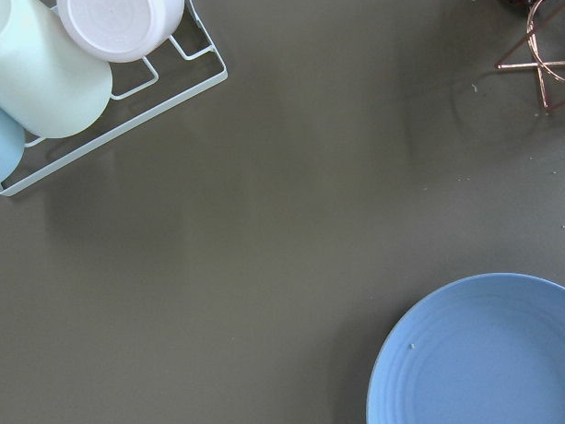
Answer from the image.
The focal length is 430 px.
### Would the point at [521, 5] be more than 18 cm from the camera in this shot? Yes or no?
Yes.

### Camera distance of the point at [173, 373]? (Unit: centimeters)
~37.1 cm.

### Please report the distance between the lens and the point at [276, 53]. (Unit: centimeters)
~40.5 cm.

